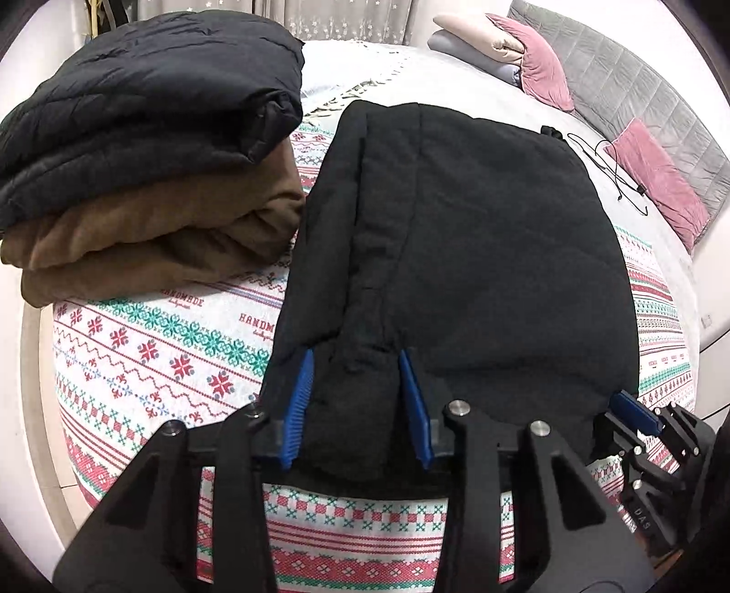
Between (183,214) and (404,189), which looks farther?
(404,189)

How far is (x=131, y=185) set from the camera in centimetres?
11.1

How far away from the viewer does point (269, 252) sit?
184 mm

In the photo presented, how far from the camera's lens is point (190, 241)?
157 millimetres

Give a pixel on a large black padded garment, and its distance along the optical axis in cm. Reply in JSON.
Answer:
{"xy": [461, 255], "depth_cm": 14.8}

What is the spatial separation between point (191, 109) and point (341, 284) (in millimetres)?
117

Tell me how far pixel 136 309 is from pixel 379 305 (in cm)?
16.9

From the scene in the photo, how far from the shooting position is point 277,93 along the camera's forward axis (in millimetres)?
111

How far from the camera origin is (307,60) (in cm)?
56.2

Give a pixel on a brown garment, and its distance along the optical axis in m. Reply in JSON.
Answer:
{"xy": [150, 237], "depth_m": 0.137}

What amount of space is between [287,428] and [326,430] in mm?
36

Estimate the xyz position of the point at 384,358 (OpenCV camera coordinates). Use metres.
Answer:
(0.013, 0.030, 0.117)

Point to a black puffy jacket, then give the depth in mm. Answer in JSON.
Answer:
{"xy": [150, 104], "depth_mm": 84}

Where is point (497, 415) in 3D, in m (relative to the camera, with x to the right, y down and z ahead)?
(0.077, 0.069, 0.125)

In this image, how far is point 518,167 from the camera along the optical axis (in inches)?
7.40

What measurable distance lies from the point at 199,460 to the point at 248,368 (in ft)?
0.324

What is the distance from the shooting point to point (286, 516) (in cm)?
11.4

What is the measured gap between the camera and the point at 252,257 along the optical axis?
18.5 cm

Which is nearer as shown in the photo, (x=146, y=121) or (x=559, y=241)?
(x=146, y=121)

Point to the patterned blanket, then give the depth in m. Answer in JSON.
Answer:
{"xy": [150, 347], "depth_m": 0.144}

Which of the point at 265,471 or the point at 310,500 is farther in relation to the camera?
the point at 310,500

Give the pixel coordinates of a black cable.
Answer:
[611,168]
